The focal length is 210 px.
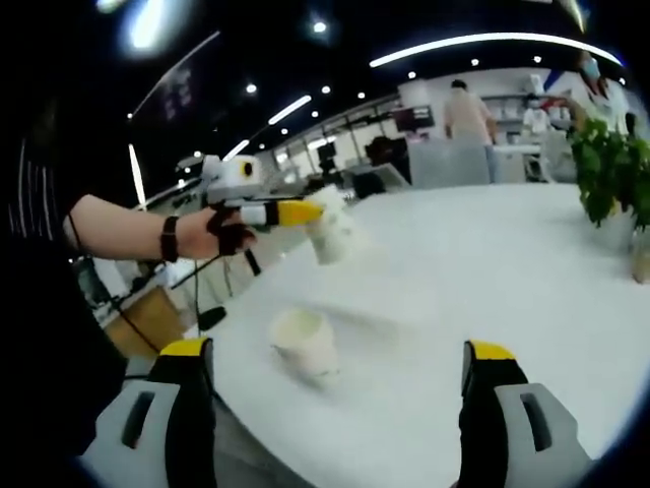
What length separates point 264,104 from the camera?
358.0cm

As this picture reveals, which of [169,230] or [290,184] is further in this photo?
[290,184]

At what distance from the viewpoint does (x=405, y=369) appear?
25.1 cm

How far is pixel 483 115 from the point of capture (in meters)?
1.667

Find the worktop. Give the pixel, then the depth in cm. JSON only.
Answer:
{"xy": [488, 264], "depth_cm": 37.5}

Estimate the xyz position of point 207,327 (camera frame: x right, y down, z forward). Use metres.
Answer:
(-0.349, 0.217, 0.483)

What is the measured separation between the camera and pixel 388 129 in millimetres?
4872

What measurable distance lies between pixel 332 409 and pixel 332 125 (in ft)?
19.851

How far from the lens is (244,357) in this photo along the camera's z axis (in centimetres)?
36.0

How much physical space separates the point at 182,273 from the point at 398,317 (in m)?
0.622

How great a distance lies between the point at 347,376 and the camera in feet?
0.889

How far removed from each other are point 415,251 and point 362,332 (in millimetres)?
280

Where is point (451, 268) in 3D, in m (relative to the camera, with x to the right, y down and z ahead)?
(0.247, 0.045, 0.415)

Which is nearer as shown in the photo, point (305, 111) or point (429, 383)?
point (429, 383)

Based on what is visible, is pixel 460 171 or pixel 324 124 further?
pixel 324 124

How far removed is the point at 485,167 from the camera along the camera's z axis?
84.1cm

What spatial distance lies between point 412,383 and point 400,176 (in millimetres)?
2086

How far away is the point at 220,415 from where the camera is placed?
23.9 cm
